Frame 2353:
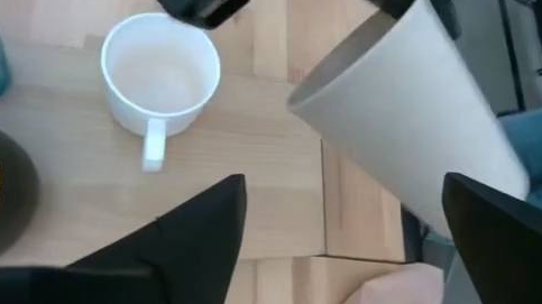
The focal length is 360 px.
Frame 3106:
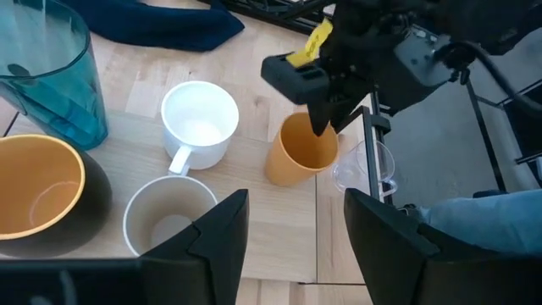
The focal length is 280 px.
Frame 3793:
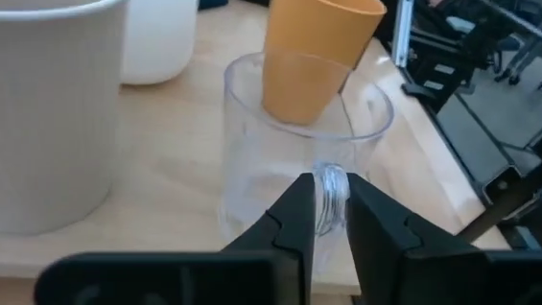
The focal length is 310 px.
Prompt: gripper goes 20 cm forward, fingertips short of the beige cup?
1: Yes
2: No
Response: 2

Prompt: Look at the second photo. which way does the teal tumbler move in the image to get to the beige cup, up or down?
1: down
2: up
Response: 1

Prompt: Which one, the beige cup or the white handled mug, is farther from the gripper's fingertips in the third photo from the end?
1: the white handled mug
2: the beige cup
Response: 1

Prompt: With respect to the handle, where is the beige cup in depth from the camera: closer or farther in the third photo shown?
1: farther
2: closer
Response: 1

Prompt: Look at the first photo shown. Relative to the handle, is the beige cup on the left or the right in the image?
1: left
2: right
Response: 2

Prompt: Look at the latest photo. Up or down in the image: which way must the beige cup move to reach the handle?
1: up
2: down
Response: 2

